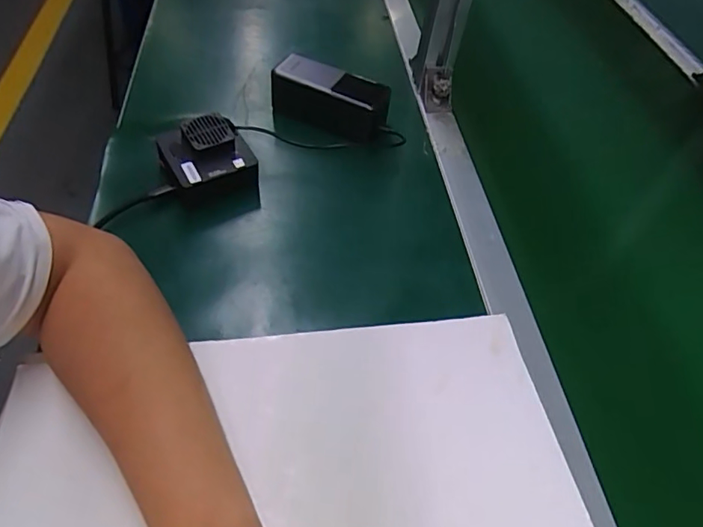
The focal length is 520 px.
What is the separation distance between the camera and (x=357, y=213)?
0.509m

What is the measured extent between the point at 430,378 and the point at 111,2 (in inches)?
64.66

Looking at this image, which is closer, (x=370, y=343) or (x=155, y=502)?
(x=155, y=502)

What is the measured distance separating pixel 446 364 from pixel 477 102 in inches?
20.16

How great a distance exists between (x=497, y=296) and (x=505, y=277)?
26mm

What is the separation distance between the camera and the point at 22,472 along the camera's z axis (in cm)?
33.7

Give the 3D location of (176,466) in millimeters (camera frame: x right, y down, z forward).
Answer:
(-102, 118, 303)

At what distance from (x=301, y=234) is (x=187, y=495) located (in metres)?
0.257

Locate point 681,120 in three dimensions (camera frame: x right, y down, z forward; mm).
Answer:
(493, -214, 766)

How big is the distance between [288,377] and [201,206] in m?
0.193

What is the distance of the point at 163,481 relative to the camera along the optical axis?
29.8 cm

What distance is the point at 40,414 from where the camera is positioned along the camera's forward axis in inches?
13.92

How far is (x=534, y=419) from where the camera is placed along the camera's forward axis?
1.263ft

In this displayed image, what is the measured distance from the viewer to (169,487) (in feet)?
0.974

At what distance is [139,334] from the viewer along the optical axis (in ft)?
1.105

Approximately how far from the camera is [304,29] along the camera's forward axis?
0.856 metres

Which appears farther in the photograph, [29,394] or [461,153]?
[461,153]

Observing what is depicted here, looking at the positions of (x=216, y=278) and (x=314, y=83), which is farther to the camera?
(x=314, y=83)

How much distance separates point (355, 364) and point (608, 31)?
74.9 cm

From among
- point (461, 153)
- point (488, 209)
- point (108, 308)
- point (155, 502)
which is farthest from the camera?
point (461, 153)

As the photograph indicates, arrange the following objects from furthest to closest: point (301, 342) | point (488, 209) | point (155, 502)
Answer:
point (488, 209), point (301, 342), point (155, 502)

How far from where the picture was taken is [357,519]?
13.32 inches

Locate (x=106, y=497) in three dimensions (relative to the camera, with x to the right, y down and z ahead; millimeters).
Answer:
(-159, 152, 338)
